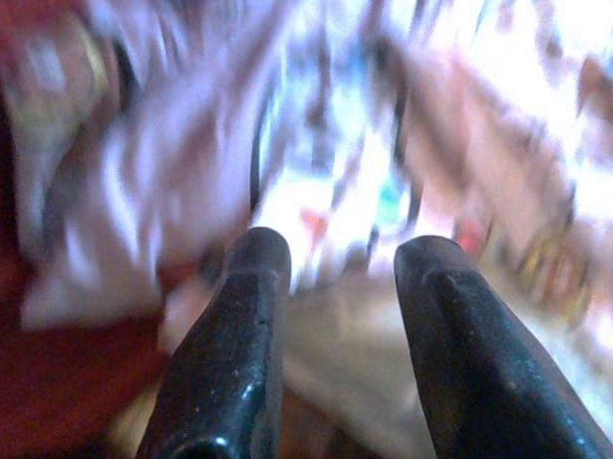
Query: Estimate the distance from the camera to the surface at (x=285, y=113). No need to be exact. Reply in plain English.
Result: I'd estimate 11 in.
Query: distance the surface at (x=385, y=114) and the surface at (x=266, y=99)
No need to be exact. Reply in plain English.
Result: That's roughly 4 in.
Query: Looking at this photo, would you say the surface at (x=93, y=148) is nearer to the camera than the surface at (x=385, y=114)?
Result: Yes
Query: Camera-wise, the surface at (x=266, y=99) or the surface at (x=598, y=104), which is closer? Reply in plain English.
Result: Closer: the surface at (x=266, y=99)
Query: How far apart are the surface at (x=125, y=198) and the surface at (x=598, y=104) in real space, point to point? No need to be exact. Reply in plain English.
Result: The distance is about 15 in.
